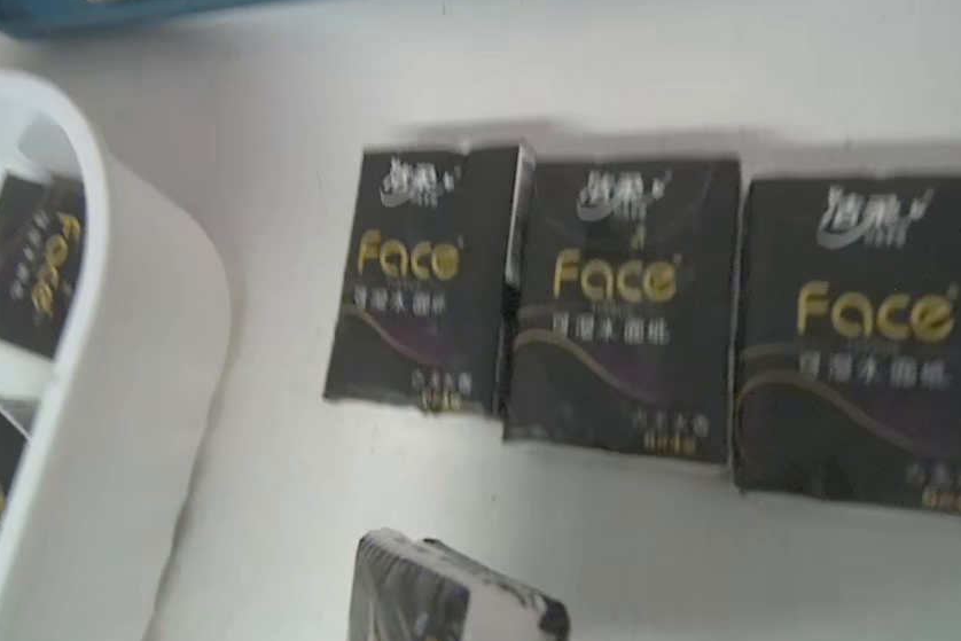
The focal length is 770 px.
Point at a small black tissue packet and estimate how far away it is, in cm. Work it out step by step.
Position in the image: (870, 413)
Edge pixels: (873, 502), (877, 177)
Apparent span = sqrt((877 - 873)^2 + (502 - 177)^2) = 325 px
Actual span ≈ 5.7 cm
Depth = focal length * actual span / apparent span = 770 * 5.7 / 325 = 13.5 cm
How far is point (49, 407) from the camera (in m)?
0.152
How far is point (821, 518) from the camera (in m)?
0.156
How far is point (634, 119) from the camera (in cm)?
19.1
